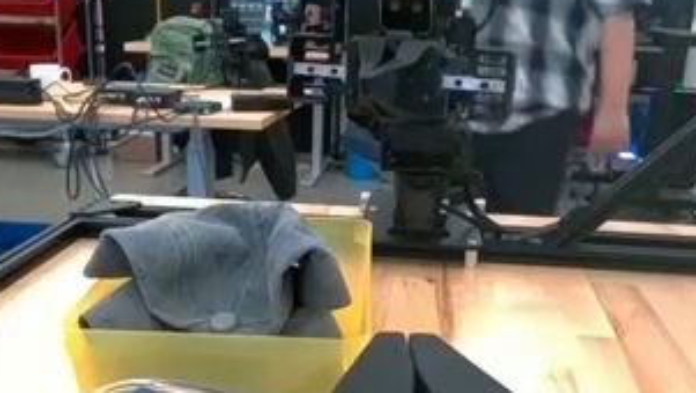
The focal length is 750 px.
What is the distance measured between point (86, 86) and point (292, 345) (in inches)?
92.97

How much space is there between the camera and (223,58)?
3.10 meters

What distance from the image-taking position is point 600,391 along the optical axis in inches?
19.97

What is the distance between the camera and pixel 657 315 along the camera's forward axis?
2.121 ft

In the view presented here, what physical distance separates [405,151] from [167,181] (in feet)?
9.42

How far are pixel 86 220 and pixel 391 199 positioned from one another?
0.34 m

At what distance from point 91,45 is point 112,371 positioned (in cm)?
421.8

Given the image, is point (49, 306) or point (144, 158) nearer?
point (49, 306)

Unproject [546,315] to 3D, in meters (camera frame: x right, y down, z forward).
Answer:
(0.170, 0.103, 0.638)

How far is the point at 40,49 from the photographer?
13.777 feet

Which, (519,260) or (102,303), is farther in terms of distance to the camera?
(519,260)

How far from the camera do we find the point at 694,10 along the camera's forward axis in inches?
162.97

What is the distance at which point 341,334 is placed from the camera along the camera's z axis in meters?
0.46

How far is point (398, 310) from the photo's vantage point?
638 mm

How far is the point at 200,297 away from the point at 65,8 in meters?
4.09

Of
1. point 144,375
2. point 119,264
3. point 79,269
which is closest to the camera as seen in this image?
point 144,375

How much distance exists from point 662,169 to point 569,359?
0.33m

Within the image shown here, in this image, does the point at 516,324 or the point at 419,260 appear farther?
the point at 419,260

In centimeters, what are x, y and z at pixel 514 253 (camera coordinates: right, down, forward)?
(17.2, 5.9, 77.3)

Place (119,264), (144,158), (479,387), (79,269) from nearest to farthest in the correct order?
(479,387)
(119,264)
(79,269)
(144,158)

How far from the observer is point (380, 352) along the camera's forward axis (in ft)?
0.32

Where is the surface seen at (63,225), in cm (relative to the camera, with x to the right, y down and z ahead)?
(-30.4, 3.2, 79.7)

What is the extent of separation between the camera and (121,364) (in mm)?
445
